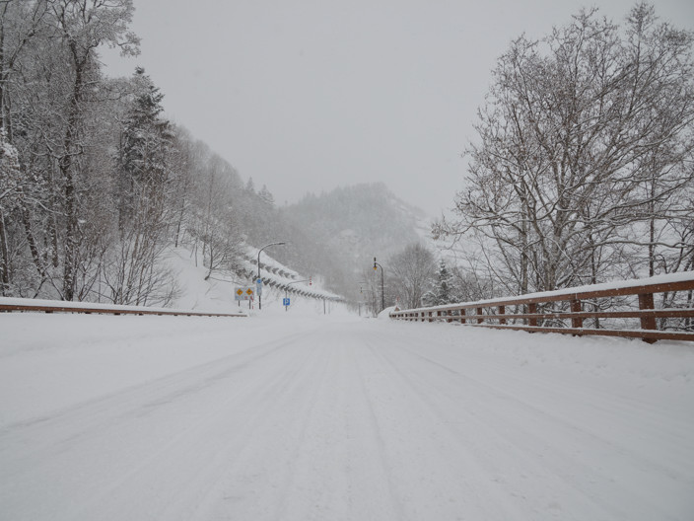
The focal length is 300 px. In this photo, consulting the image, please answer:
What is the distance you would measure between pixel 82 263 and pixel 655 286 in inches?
652

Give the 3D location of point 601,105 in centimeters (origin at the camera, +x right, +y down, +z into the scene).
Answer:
(760, -465, 938)

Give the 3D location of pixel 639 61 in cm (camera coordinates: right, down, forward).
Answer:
(815, -556, 882)

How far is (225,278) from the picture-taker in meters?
37.0

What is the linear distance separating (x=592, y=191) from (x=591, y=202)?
1.06 meters

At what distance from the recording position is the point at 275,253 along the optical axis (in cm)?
7300

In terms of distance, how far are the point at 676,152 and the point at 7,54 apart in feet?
77.1

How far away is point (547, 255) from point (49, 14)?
69.6 ft

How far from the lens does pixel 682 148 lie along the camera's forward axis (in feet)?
31.2

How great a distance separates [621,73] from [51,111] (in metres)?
20.4

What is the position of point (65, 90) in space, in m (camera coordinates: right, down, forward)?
(-12.23, -7.36, 12.58)

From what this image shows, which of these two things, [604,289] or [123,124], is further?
[123,124]

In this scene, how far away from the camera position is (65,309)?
19.6 ft

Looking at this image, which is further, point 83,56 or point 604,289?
point 83,56

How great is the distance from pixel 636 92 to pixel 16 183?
19.5m

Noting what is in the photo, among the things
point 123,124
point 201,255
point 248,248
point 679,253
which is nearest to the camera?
point 679,253

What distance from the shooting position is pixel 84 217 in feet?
40.5

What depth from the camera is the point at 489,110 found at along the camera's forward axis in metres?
10.7

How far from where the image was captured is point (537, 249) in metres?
11.2

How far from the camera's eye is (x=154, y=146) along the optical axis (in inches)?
975

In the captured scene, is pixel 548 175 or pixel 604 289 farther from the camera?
pixel 548 175

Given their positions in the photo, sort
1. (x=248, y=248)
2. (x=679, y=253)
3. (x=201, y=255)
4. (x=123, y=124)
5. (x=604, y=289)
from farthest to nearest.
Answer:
1. (x=248, y=248)
2. (x=201, y=255)
3. (x=123, y=124)
4. (x=679, y=253)
5. (x=604, y=289)

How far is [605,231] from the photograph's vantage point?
10.6 metres
